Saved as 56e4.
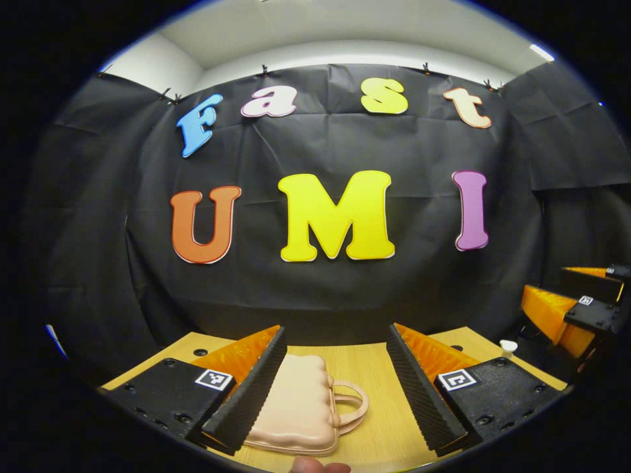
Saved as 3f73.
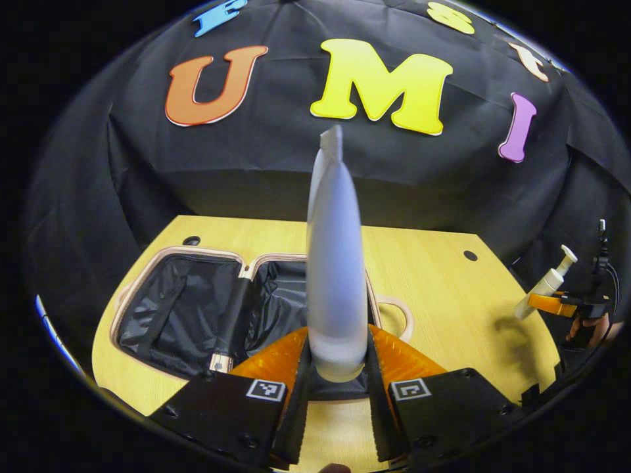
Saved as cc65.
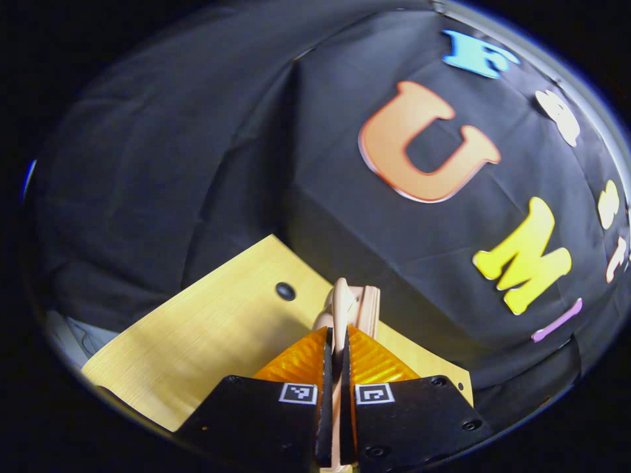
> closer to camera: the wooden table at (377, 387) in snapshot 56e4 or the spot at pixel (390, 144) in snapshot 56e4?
wooden table at (377, 387) in snapshot 56e4
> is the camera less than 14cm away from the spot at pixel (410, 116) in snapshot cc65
no
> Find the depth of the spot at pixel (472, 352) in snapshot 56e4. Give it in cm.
43.2
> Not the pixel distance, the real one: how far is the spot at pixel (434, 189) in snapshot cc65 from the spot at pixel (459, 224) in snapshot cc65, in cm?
10.7
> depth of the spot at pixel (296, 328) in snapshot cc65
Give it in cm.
37.2
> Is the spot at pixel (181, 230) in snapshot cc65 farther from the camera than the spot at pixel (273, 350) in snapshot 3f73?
yes
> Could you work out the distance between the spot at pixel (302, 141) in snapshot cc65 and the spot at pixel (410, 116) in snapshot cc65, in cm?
24.3
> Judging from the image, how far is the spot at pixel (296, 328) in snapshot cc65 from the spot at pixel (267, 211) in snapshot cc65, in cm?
32.5
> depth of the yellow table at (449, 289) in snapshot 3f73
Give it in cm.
39.9
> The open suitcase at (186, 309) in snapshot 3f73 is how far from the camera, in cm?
26.8
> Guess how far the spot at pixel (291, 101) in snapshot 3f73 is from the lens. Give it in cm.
38.7
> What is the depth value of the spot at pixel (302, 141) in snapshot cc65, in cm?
42.1
